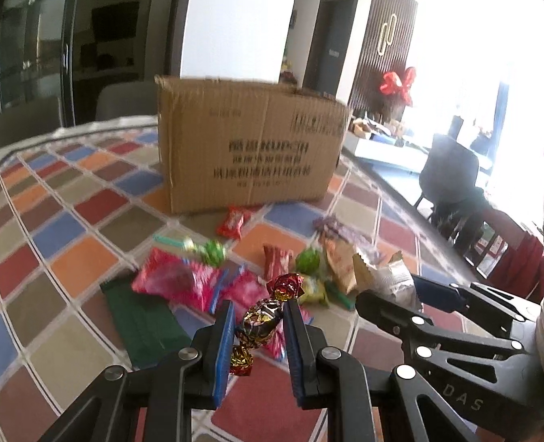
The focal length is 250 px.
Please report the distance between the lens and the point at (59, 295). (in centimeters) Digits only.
16.6

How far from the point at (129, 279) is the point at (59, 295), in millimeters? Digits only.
83

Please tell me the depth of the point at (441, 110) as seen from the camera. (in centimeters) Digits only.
263.5

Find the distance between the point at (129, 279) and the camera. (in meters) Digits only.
0.192

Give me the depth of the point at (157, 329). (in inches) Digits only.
6.5

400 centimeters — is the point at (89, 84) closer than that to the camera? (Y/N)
Y.

